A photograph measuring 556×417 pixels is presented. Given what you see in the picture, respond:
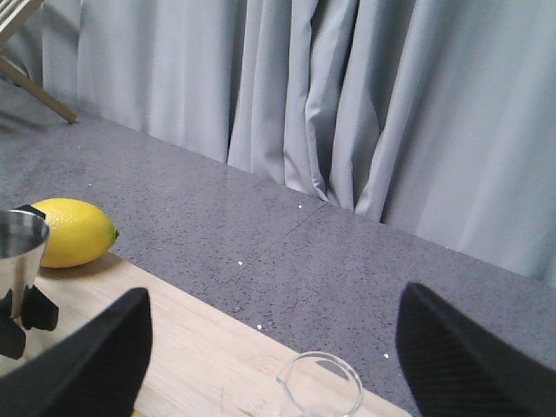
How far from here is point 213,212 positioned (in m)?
0.589

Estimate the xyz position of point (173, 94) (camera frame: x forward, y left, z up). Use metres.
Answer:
(0.780, 0.197, 0.192)

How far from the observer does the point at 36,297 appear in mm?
269

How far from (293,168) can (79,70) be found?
1.626 ft

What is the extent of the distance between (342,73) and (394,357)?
377 mm

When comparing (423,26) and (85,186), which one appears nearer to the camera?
(423,26)

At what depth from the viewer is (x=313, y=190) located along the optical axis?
2.226ft

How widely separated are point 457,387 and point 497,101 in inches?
20.66

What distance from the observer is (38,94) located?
736 mm

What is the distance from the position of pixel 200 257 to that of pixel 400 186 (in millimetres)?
319

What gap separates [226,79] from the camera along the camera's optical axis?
2.330 ft

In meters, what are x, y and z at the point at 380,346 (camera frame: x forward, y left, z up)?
(0.405, -0.094, -0.139)

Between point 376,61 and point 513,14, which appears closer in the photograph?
point 513,14

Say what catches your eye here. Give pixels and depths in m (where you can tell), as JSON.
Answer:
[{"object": "beaker", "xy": [320, 382]}, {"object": "lemon", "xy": [74, 230], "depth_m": 0.379}]

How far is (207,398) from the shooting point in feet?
1.002

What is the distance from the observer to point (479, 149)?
1.826 feet

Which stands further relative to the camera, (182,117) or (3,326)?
(182,117)

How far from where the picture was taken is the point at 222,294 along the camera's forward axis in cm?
43.7
